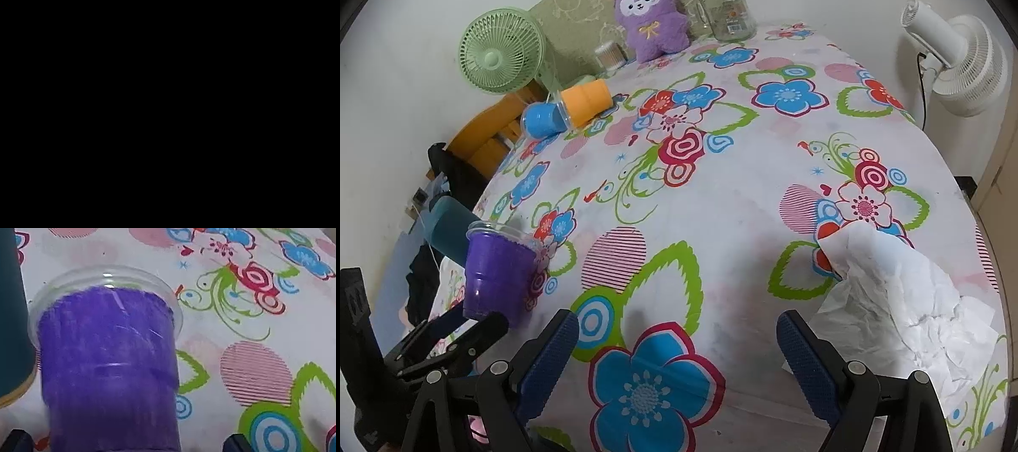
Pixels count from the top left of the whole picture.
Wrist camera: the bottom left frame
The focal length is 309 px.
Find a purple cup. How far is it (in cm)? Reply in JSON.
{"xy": [111, 374], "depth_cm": 10.5}
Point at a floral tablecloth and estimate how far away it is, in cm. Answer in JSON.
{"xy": [223, 324], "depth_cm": 22.5}
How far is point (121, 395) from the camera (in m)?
0.104
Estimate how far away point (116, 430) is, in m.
0.099
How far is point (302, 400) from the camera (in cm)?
18.5
